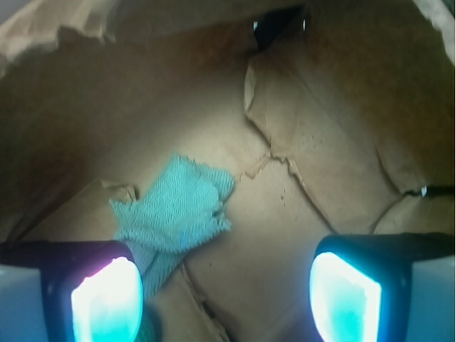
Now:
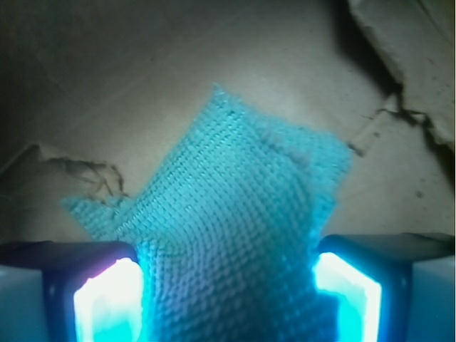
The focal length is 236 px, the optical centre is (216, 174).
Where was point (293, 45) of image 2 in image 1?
[223, 120]
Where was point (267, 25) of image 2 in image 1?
[209, 109]
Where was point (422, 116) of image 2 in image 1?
[287, 157]
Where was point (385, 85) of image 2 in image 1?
[270, 141]
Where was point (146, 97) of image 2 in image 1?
[148, 151]
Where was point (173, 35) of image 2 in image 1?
[160, 118]
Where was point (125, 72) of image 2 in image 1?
[137, 139]
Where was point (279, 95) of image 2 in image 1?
[214, 149]
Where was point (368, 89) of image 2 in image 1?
[260, 143]
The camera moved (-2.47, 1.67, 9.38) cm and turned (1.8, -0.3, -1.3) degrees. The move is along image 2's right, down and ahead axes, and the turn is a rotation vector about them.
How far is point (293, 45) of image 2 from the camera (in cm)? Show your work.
Same point in image 1: (223, 120)
Lens distortion: small
Without the rotation = (223, 120) rotated by (-1.8, 0.3, 1.3) degrees = (225, 128)
Parallax in y = 128 - 45 = 83 px
Pixels from centre = 128 - 174 = -46 px
Depth = (focal length × move down - pixels from centre × move ahead) / parallax = (236 × 1.67 - (-46) × 9.38) / 83 = (394.12 - (-431.48)) / 83 = 825.6 / 83 = 9.9 cm
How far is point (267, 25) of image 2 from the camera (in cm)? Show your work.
Same point in image 1: (209, 109)
Lens distortion: too large to triangulate
Depth ≈ 9.6 cm
